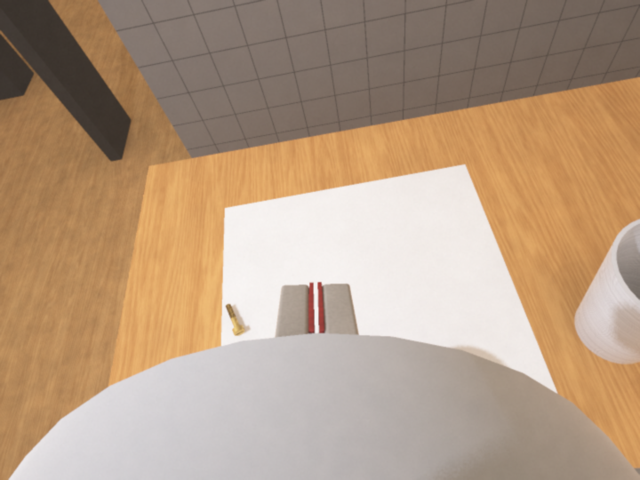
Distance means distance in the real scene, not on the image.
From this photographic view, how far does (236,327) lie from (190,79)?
16.23 inches

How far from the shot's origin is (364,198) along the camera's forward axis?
474 mm

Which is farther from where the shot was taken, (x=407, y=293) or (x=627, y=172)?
(x=627, y=172)

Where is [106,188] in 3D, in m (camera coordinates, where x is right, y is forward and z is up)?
(-0.886, 1.708, 0.215)

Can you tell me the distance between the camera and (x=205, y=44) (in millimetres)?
580

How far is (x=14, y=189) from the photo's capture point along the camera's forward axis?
70.47 inches

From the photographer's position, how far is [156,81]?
0.62 meters

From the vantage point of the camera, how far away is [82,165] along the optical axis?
1.80 metres

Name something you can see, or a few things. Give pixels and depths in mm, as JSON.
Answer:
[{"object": "bolt", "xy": [235, 322], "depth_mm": 407}]

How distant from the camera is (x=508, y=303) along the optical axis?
384 mm

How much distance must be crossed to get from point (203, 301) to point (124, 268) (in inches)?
46.81

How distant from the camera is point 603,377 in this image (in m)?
0.34

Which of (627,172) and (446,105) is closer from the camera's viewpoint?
(627,172)

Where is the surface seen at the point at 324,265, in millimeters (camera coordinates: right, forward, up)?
(4, 436, -27)

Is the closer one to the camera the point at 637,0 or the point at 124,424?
the point at 124,424

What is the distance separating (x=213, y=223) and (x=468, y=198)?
0.29 m

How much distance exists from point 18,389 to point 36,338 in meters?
0.17

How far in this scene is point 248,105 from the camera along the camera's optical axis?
26.44 inches
